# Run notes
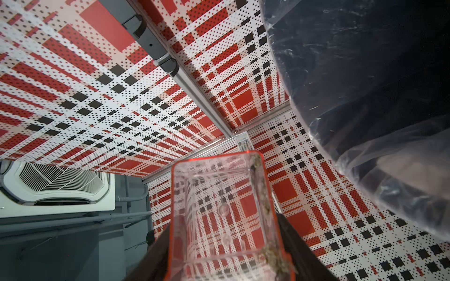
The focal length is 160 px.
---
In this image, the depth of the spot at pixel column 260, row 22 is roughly 0.37 m.
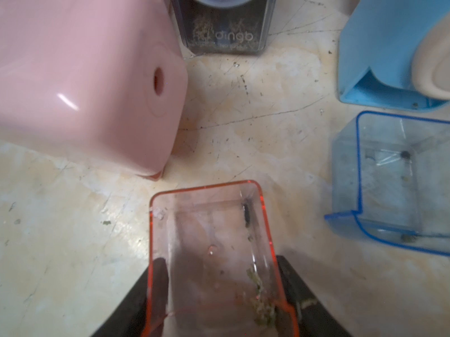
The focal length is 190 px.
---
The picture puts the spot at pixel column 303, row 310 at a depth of 0.07 m.
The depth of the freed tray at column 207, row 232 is 0.11 m.
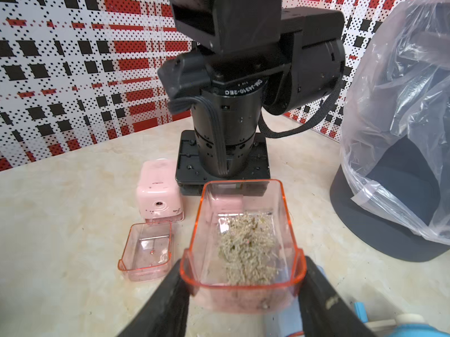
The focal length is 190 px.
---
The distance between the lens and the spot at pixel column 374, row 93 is 0.22 m.
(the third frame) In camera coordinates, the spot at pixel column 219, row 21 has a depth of 0.09 m.
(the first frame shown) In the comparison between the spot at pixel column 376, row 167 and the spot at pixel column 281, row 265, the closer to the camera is the spot at pixel column 281, row 265.
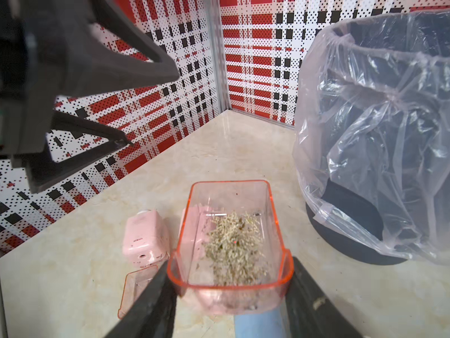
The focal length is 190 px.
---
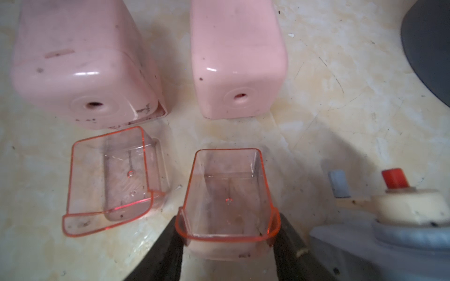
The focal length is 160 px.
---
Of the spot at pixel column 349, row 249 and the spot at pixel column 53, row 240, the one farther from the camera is the spot at pixel column 53, row 240.
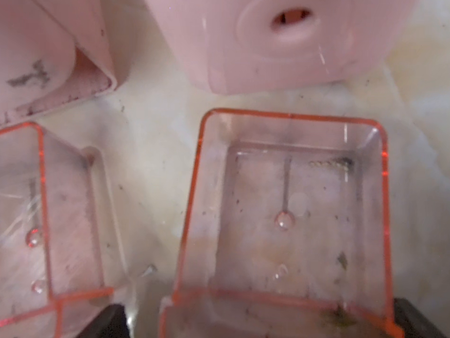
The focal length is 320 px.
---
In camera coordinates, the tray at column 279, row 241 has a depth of 0.11 m.
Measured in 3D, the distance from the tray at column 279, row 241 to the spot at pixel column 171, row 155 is 0.05 m.
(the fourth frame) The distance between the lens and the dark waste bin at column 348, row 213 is 0.26 m.
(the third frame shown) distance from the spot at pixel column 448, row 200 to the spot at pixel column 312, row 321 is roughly 0.24 m
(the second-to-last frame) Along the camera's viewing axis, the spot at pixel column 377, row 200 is 0.08 m out.
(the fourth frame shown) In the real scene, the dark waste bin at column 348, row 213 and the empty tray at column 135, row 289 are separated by 0.35 m, point to point.
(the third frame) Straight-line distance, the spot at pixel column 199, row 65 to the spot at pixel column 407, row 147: 0.24 m.
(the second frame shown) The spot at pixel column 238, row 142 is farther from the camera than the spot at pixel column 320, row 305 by 0.06 m.
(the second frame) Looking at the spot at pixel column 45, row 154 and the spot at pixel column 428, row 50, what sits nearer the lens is the spot at pixel column 428, row 50.
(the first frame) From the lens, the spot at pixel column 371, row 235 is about 0.49 m away.
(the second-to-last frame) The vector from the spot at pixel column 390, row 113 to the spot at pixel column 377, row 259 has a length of 0.16 m.
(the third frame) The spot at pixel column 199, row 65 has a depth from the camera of 0.12 m.
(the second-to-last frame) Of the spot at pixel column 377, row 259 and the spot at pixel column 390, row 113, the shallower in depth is the spot at pixel column 377, row 259.
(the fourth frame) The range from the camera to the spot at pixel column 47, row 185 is 0.15 m.
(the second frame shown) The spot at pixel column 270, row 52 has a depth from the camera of 0.14 m.
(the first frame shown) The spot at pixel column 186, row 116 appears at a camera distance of 0.52 m.
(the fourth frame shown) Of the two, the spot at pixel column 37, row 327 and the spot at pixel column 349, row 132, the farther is the spot at pixel column 37, row 327.
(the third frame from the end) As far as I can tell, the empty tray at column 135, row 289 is 0.32 m from the camera.
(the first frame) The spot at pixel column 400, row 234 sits 0.47 m from the camera.
